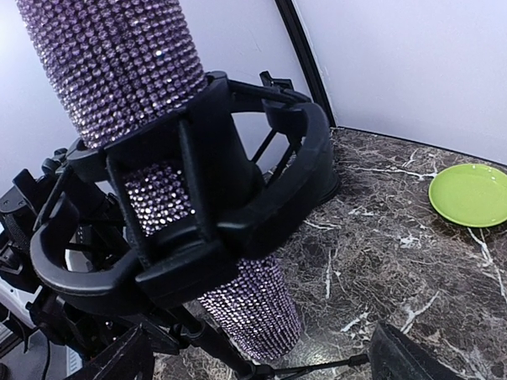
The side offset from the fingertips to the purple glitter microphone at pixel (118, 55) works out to 1.2 in to the left.
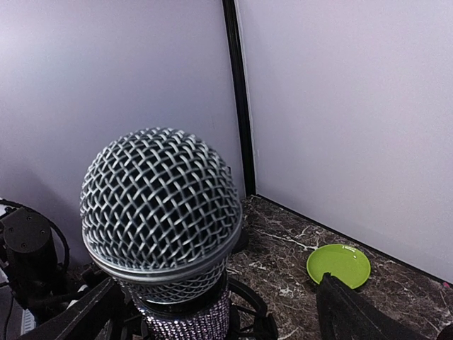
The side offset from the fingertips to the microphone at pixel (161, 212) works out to 0.6 in to the left.
